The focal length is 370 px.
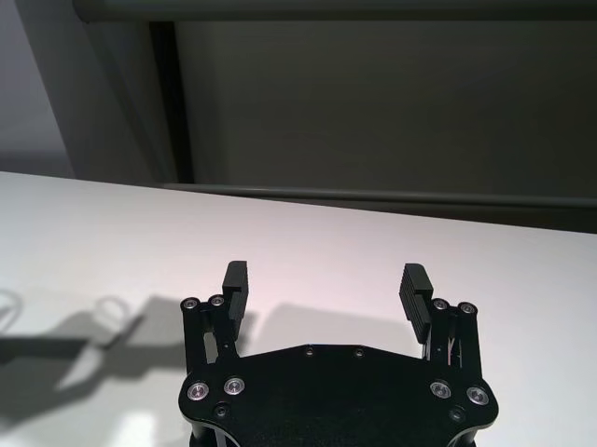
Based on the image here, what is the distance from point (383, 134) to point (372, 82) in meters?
0.126

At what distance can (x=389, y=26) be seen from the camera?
2.520ft

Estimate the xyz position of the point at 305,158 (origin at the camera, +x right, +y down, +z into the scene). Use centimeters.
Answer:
(1.2, -17.7, 94.6)

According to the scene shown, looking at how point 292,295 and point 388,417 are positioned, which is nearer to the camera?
point 388,417

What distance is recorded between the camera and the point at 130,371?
0.847 ft

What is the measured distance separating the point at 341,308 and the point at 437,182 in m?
0.731

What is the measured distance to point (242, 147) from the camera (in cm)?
94.9

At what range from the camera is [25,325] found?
29.5cm

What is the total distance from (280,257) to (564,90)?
805 mm

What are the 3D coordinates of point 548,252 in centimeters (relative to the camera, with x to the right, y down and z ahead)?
(25.4, 2.6, 37.4)

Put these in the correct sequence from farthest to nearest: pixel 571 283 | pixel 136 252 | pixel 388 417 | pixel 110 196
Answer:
1. pixel 110 196
2. pixel 136 252
3. pixel 571 283
4. pixel 388 417

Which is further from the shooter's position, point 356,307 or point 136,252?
point 136,252

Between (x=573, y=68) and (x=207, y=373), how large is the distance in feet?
3.205

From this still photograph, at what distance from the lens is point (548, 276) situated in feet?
1.121

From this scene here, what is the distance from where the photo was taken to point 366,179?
0.959 m

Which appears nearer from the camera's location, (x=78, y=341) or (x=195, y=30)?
(x=78, y=341)

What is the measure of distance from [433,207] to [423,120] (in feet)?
0.704

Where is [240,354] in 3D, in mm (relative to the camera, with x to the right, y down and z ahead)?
(-45, 94, 271)

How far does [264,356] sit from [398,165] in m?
0.877

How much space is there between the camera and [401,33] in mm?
774

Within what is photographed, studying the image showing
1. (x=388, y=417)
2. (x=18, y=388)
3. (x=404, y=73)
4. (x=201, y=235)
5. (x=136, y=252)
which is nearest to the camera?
(x=388, y=417)

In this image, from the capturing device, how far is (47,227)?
426mm

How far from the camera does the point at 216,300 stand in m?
0.149
